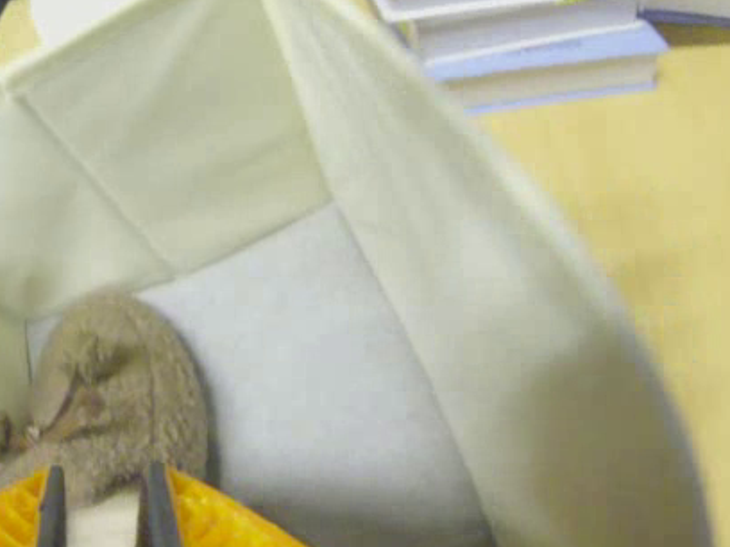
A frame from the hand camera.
Query: Give me the range from the camera to pixel (421, 151). Use inches.
Result: About 5.5 inches
Query: Give me the range from the camera to pixel (154, 215). Use inches.
Result: About 9.4 inches
Query: Give me the range from the camera to pixel (285, 59). Use inches.
Result: About 8.1 inches
Query: Give me the range from the camera to pixel (571, 376). Use inches.
Result: About 4.3 inches
Query: Give me the range from the camera to pixel (403, 535). Use inches.
Result: About 8.5 inches
Query: Give me the range from the camera to pixel (149, 102). Use inches.
Result: About 7.5 inches
Query: Estimate the real-world distance between pixel (285, 59) and pixel (154, 215). Use inches.
Result: About 3.8 inches
Query: Need depth of pixel (176, 308) from the camera. Use inches.
Result: About 10.8 inches
